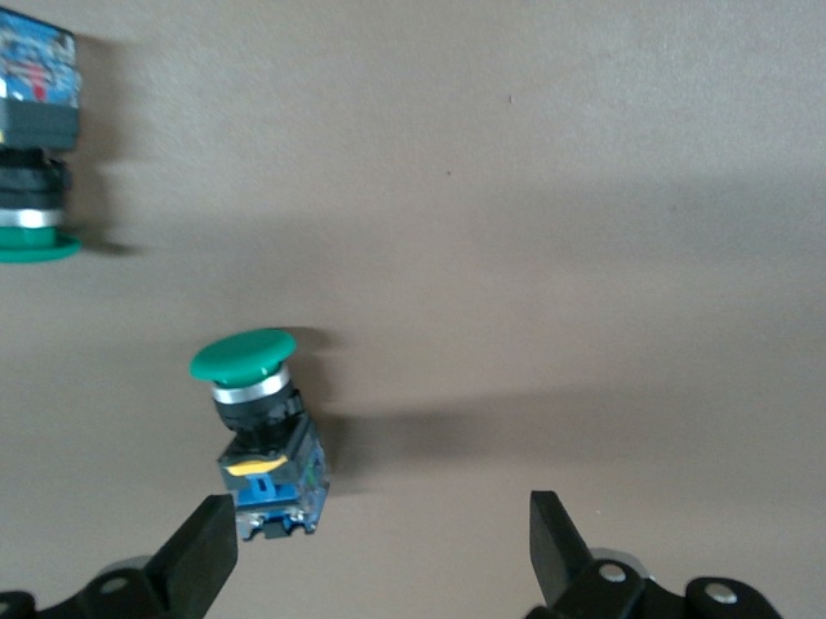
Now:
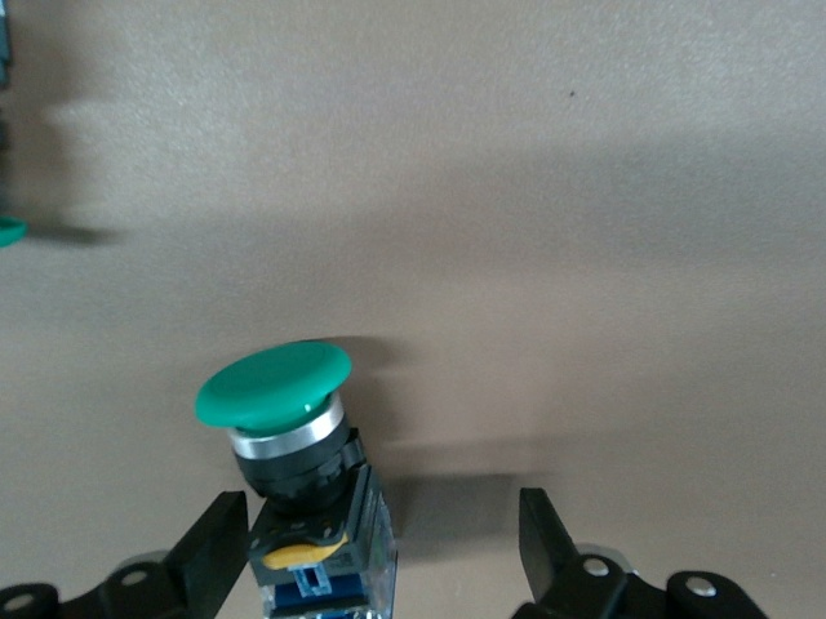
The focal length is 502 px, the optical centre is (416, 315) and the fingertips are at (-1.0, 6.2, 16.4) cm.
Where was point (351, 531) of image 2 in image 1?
[289, 453]
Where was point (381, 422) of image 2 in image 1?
[319, 388]
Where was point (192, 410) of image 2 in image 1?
[186, 369]
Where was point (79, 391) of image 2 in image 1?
[104, 355]
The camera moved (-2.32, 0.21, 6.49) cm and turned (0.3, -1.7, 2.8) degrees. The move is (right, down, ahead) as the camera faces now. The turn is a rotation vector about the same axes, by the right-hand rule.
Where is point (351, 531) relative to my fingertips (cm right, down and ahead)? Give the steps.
Same point in image 1: (289, 453)
Lens distortion: small
Without the rotation = (289, 453) rotated by (-0.3, 1.7, -2.8) degrees = (311, 461)
Parallax in y = 461 - 531 = -70 px
Pixels from centre = 461 - 315 = 146 px
Depth = (focal length * move down - pixels from centre * move ahead) / parallax = (502 * 0.21 - 146 * 6.49) / (-70) = (105.42 - 947.54) / (-70) = -842.12 / (-70) = 12.0 cm
Right of the camera = (x - centre x) * depth / focal length = (351 - 416) * 12.0 / 502 = -1.6 cm
Down from the camera = (y - centre y) * depth / focal length = (531 - 315) * 12.0 / 502 = 5.2 cm
Offset = (right, down, depth) - fingertips = (-1.6, 5.2, 12.0) - (-1.0, 6.2, 16.4) = (-0.6, -1.0, -4.4) cm
Between the fingers? maybe
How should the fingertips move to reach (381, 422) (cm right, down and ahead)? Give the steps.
Same point in image 1: (319, 388)
Lens distortion: small
Without the rotation = (319, 388) rotated by (-0.3, 1.7, -2.8) degrees = (338, 395)
Parallax in x = 338 - 381 = -43 px
Pixels from centre = 338 - 416 = -78 px
Depth = (focal length * move right - pixels from centre * move ahead) / parallax = (502 * (-2.32) - (-78) * 6.49) / (-43) = (-1164.64 - (-506.22)) / (-43) = -658.42 / (-43) = 15.3 cm
Right of the camera = (x - centre x) * depth / focal length = (381 - 416) * 15.3 / 502 = -1.1 cm
Down from the camera = (y - centre y) * depth / focal length = (422 - 315) * 15.3 / 502 = 3.3 cm
Offset = (right, down, depth) - fingertips = (-1.1, 3.3, 15.3) - (-1.0, 6.2, 16.4) = (-0.1, -2.9, -1.1) cm
Between the fingers? no
